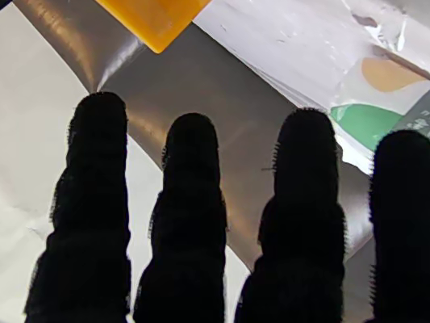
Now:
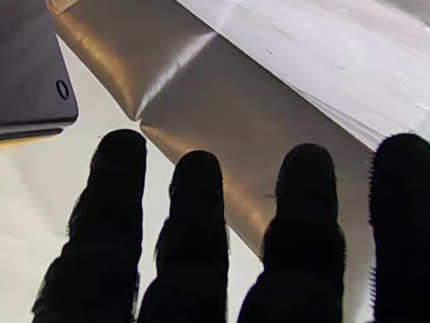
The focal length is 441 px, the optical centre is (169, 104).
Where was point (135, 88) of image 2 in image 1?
[95, 64]
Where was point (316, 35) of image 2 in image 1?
[258, 9]
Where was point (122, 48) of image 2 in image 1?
[84, 24]
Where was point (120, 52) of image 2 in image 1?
[82, 28]
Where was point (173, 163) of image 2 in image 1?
[132, 137]
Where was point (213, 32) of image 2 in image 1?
hidden
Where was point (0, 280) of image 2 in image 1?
out of view
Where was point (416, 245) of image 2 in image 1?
on the gripper
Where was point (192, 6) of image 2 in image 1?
out of view
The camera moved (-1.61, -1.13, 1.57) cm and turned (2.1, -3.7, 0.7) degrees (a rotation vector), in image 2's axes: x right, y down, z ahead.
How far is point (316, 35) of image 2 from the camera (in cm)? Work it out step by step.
Match in image 1: (258, 9)
Lens distortion: small
Without the rotation = (258, 9) rotated by (-2.1, 3.7, -0.7) degrees = (286, 23)
Parallax in x = 286 − 316 = -30 px
Pixels from centre = 286 − 169 = 117 px
Depth = (focal length × move right − pixels from centre × move ahead) / parallax = (441 × (-1.61) − 117 × 1.57) / (-30) = (-710.01 − 183.69) / (-30) = -893.7 / (-30) = 29.8 cm
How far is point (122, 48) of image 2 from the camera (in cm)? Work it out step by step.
Match in image 1: (84, 24)
Lens distortion: small
Without the rotation = (84, 24) rotated by (-2.1, 3.7, -0.7) degrees = (113, 42)
Parallax in x = 113 − 122 = -9 px, too small to triangulate
Estimated depth ≈ 69.8 cm
